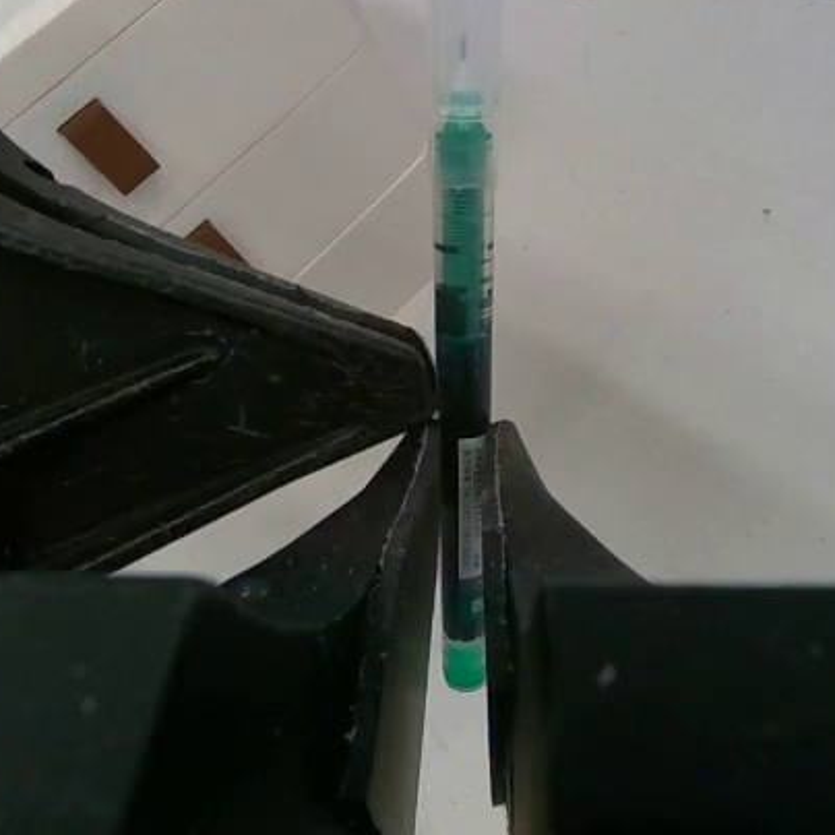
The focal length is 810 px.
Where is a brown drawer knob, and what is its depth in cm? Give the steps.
Pixel: (91, 131)
Edges: (76, 114), (143, 181)
Apparent size = sqrt((143 - 76)^2 + (181 - 114)^2) = 95 px
Physical size: about 3.7 cm
Depth = focal length * physical size / apparent size = 810 * 3.7 / 95 = 31.5 cm
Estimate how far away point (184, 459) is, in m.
0.128
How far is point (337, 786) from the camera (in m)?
0.070
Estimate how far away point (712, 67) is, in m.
0.528
